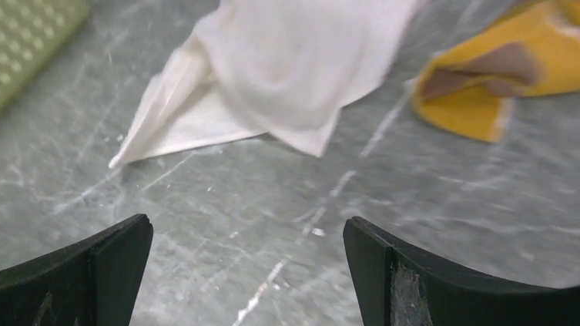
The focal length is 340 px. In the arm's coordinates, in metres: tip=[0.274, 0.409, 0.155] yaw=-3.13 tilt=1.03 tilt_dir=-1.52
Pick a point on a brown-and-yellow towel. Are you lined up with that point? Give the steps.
Brown-and-yellow towel: at (517, 62)
Where the gripper would land if lowered vertically: (265, 231)
Error right in the image ≈ 0.198 m
Error up in the image ≈ 0.128 m
Image right, in the arm's axes = (cos(yaw), sin(yaw)) = (cos(-3.13), sin(-3.13)) = (-1.000, -0.012)
Image up, in the arm's axes = (-sin(yaw), cos(yaw)) = (0.012, -1.000)
Move = error right · image right + error up · image up = 0.198 · (-1.000, -0.012) + 0.128 · (0.012, -1.000) = (-0.196, -0.130) m
New position = tip + move = (0.274, 0.409) + (-0.196, -0.130) = (0.078, 0.279) m
Distance to move = √((-0.196)² + (-0.130)²) = 0.235 m
Lined up (within 0.02 m)? 0.235 ≥ 0.02, so no
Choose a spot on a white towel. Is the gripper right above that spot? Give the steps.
White towel: at (276, 61)
Where the gripper would land if lowered vertically: (265, 231)
Error right in the image ≈ 0.012 m
Error up in the image ≈ 0.148 m
Image right, in the arm's axes = (cos(yaw), sin(yaw)) = (cos(-3.13), sin(-3.13)) = (-1.000, -0.012)
Image up, in the arm's axes = (-sin(yaw), cos(yaw)) = (0.012, -1.000)
Move = error right · image right + error up · image up = 0.012 · (-1.000, -0.012) + 0.148 · (0.012, -1.000) = (-0.010, -0.148) m
New position = tip + move = (0.274, 0.409) + (-0.010, -0.148) = (0.264, 0.261) m
Distance to move = √((-0.010)² + (-0.148)²) = 0.148 m
Lined up (within 0.02 m)? 0.148 ≥ 0.02, so no
